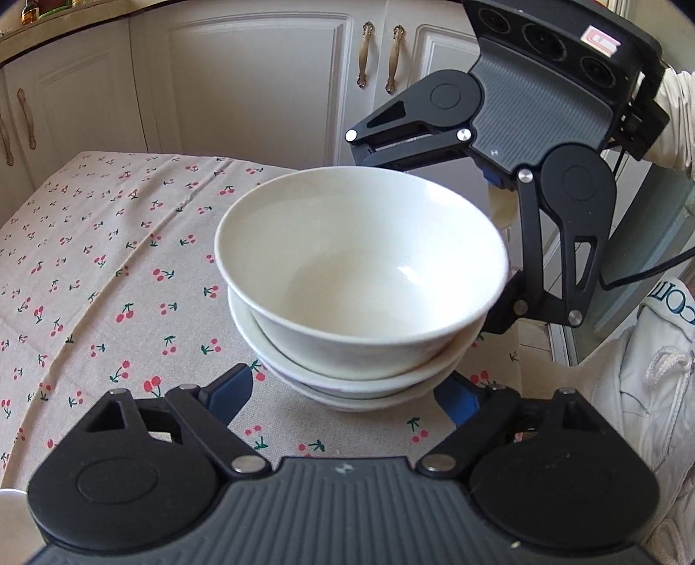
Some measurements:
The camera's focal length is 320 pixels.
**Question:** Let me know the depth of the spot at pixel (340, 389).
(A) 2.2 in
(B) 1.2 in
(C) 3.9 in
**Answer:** C

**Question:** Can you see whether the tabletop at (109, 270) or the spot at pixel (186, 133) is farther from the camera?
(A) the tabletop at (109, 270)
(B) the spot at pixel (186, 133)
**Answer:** B

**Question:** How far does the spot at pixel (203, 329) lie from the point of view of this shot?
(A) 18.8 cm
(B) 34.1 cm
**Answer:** A

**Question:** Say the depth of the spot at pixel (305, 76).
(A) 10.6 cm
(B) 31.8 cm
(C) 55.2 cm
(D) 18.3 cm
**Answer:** C

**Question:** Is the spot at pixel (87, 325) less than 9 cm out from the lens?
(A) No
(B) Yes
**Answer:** A

